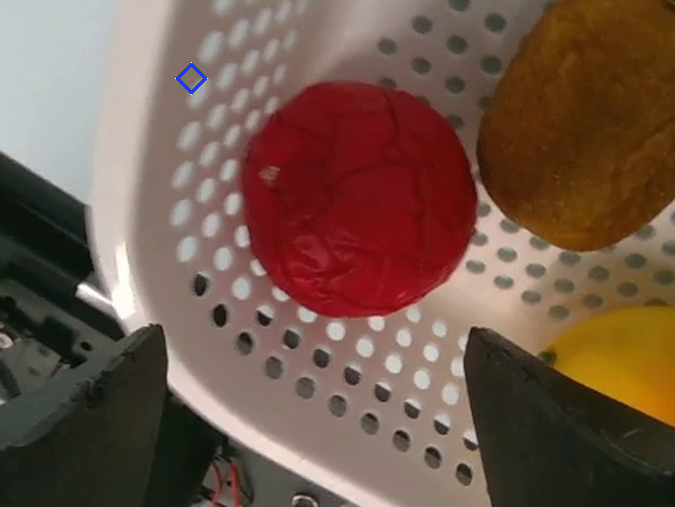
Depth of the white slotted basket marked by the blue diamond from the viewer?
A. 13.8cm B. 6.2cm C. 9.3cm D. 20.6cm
A.
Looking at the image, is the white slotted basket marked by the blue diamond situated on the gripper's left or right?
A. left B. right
A.
